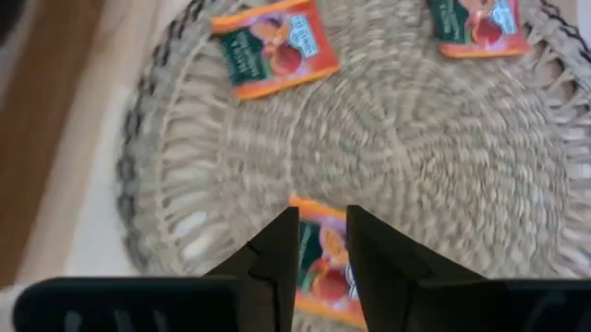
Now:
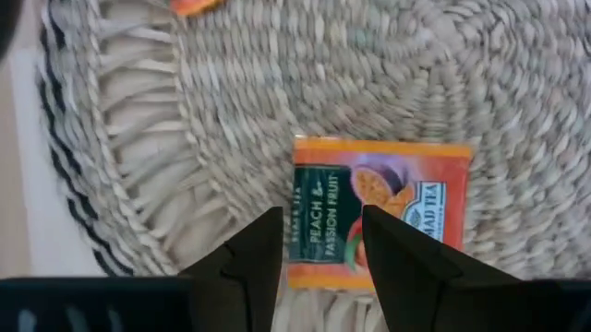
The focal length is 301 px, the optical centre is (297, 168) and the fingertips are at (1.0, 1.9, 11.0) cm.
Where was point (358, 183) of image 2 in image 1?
[324, 237]
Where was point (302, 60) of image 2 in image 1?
[307, 146]
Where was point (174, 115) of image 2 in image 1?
[212, 159]
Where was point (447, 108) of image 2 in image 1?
[391, 202]
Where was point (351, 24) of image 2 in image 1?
[343, 132]
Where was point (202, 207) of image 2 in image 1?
[211, 226]
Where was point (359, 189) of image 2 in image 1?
[323, 242]
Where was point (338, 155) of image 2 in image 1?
[315, 214]
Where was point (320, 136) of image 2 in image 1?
[307, 199]
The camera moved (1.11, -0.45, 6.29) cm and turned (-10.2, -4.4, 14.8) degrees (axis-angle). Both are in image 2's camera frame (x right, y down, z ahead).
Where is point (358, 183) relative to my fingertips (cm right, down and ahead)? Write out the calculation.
Match in image 1: (324, 237)
Lens distortion: small
Without the rotation = (324, 237) rotated by (10.2, 4.4, -14.8) degrees = (356, 171)
Shift in y = 171 − 183 = -12 px
Pixels from centre = 171 − 168 = 3 px
Depth = (focal length × move down − pixels from centre × move ahead) / shift = (301 × (-0.45) − 3 × 6.29) / (-12) = (-135.45 − 18.87) / (-12) = -154.32 / (-12) = 12.9 cm
Right of the camera = (x − centre x) × depth / focal length = (358 − 297) × 12.9 / 301 = 2.6 cm
Down from the camera = (y − centre y) × depth / focal length = (183 − 168) × 12.9 / 301 = 0.6 cm
Offset = (right, down, depth) − fingertips = (2.6, 0.6, 12.9) − (1.0, 1.9, 11.0) = (1.6, -1.3, 1.9) cm
Between the fingers? no
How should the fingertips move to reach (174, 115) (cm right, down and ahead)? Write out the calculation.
Match in image 1: (212, 159)
Lens distortion: small
Without the rotation = (212, 159) rotated by (10.2, 4.4, -14.8) degrees = (229, 125)
Shift in x = 229 − 174 = 55 px
Pixels from centre = 229 − 297 = -68 px
Depth = (focal length × move right − pixels from centre × move ahead) / shift = (301 × 1.11 − (-68) × 6.29) / 55 = (334.11 − (-427.72)) / 55 = 761.83 / 55 = 13.9 cm
Right of the camera = (x − centre x) × depth / focal length = (174 − 297) × 13.9 / 301 = -5.7 cm
Down from the camera = (y − centre y) × depth / focal length = (115 − 168) × 13.9 / 301 = -2.4 cm
Offset = (right, down, depth) − fingertips = (-5.7, -2.4, 13.9) − (1.0, 1.9, 11.0) = (-6.7, -4.3, 2.9) cm
Between the fingers? no
